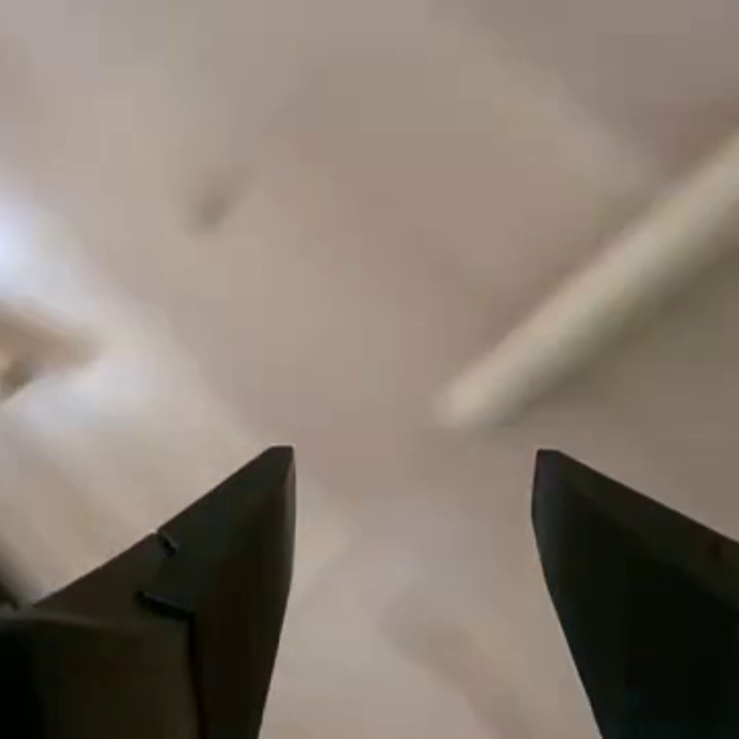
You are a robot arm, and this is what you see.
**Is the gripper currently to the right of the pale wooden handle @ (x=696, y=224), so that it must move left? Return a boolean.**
False

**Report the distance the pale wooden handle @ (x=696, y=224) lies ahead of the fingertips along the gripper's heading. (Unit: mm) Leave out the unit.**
50

